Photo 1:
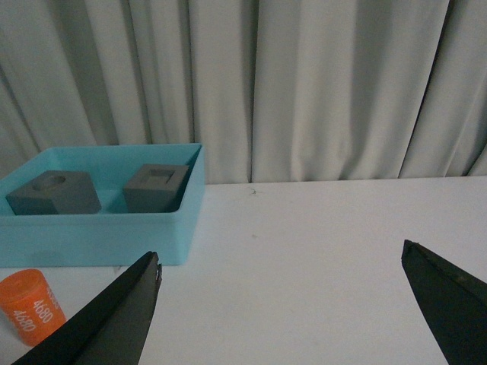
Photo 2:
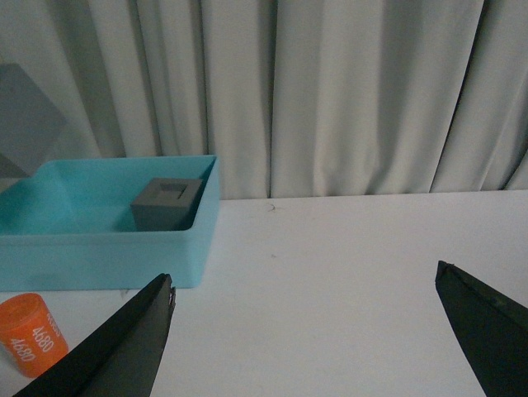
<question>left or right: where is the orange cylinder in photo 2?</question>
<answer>left</answer>
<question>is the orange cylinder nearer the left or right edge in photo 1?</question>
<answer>left</answer>
